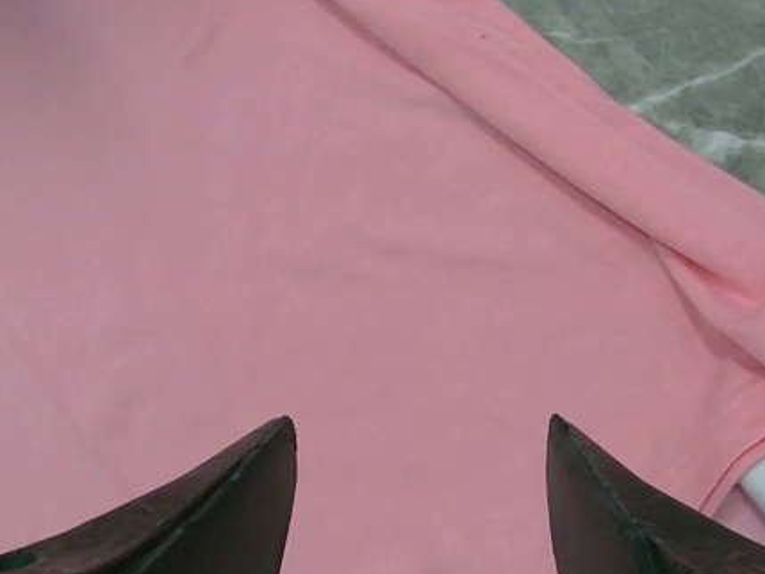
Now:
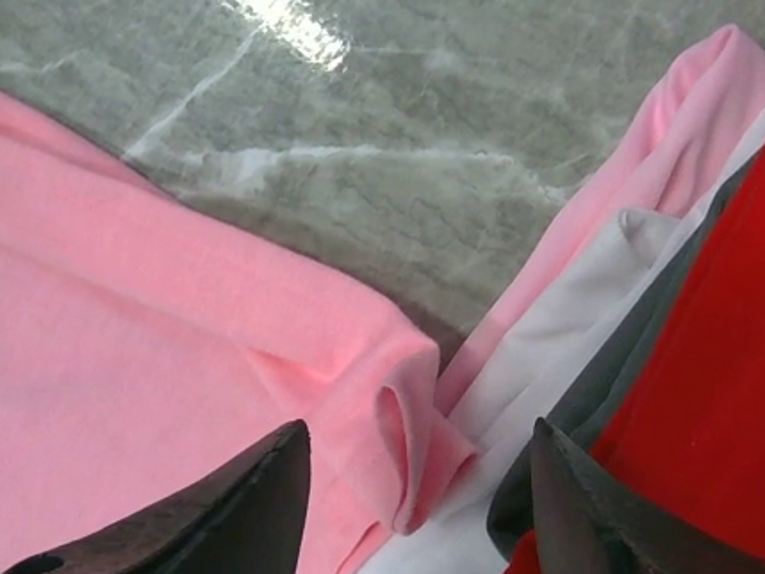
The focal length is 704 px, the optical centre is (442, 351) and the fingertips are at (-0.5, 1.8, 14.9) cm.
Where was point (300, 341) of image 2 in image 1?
[748, 261]
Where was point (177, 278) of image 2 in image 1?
[657, 188]
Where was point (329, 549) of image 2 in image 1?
[731, 437]
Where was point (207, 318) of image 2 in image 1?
[670, 225]
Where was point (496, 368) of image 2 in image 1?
out of view
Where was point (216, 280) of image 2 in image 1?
[692, 195]
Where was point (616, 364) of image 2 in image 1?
out of view
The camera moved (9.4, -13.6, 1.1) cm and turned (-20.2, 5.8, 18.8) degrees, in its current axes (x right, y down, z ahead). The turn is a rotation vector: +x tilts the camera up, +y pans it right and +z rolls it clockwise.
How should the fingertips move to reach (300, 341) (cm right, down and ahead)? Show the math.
In image 1: (748, 261)
Lens distortion: small
Corrected for the turn = (748, 261) rotated by (20.2, -5.8, -18.8) degrees = (611, -100)
Parallax in y = -100 − 341 = -441 px
Pixels from centre = -100 − 351 = -451 px
Depth = (focal length × move down − pixels from centre × move ahead) ÷ parallax = (704 × (-13.6) − (-451) × 1.1) ÷ (-441) = (-9574.4 − (-496.1)) ÷ (-441) = -9078.3 ÷ (-441) = 20.6 cm
Right of the camera = (x − centre x) × depth ÷ focal length = (300 − 442) × 20.6 ÷ 704 = -4.2 cm
Down from the camera = (y − centre y) × depth ÷ focal length = (341 − 351) × 20.6 ÷ 704 = -0.3 cm
From the fingertips = (right, down, depth) − fingertips = (-4.2, -0.3, 20.6) − (-0.5, 1.8, 14.9) = (-3.7, -2.1, 5.7) cm
Between the fingers? no
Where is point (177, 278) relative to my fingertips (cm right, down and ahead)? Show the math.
In image 1: (657, 188)
Lens distortion: small
Corrected for the turn = (657, 188) rotated by (20.2, -5.8, -18.8) degrees = (495, -161)
Parallax in y = -161 − 278 = -439 px
Pixels from centre = -161 − 351 = -512 px
Depth = (focal length × move down − pixels from centre × move ahead) ÷ parallax = (704 × (-13.6) − (-512) × 1.1) ÷ (-439) = (-9574.4 − (-563.2)) ÷ (-439) = -9011.2 ÷ (-439) = 20.5 cm
Right of the camera = (x − centre x) × depth ÷ focal length = (177 − 442) × 20.5 ÷ 704 = -7.7 cm
Down from the camera = (y − centre y) × depth ÷ focal length = (278 − 351) × 20.5 ÷ 704 = -2.1 cm
From the fingertips = (right, down, depth) − fingertips = (-7.7, -2.1, 20.5) − (-0.5, 1.8, 14.9) = (-7.2, -3.9, 5.6) cm
Between the fingers? no
